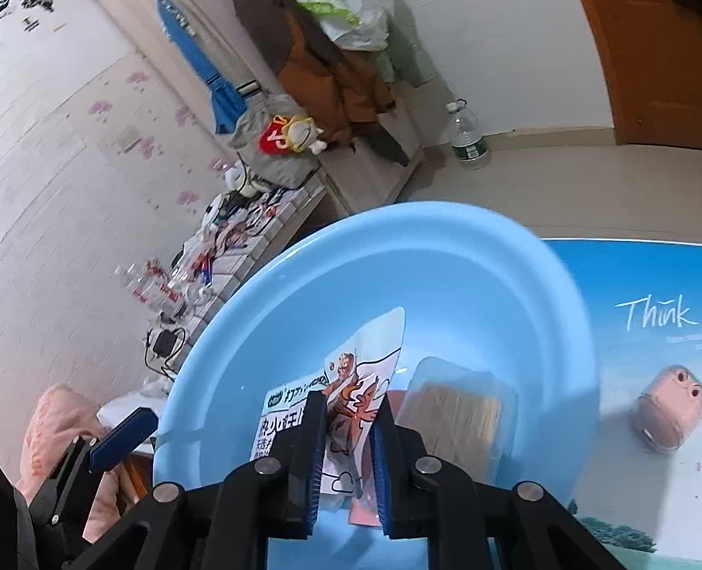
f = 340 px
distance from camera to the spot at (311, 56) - 80.2cm.
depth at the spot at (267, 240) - 95.3cm.
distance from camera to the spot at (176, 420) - 19.2cm.
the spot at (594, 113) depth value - 100.8cm.
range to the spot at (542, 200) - 106.3cm.
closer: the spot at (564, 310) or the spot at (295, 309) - The spot at (564, 310).
